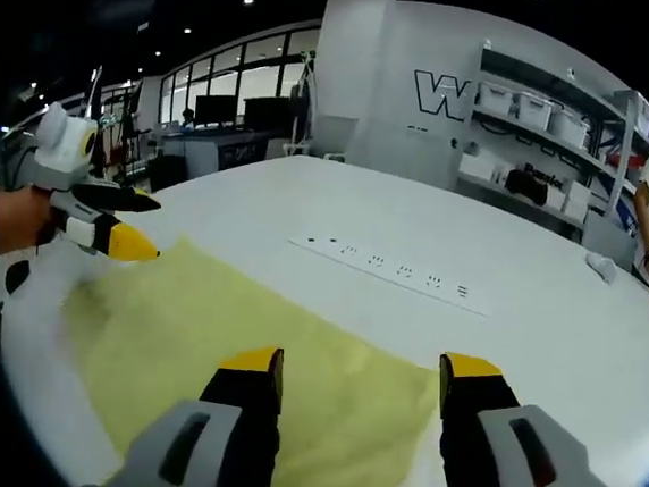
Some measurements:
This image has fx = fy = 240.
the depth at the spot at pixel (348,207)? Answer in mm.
about 489 millimetres

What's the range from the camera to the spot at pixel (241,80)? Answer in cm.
about 328.5 centimetres

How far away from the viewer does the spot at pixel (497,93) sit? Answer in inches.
about 46.2 inches

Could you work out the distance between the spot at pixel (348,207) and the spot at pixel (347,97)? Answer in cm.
about 203.3 centimetres

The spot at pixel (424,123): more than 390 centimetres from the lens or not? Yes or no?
no

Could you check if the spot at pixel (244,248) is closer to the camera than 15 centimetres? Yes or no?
no

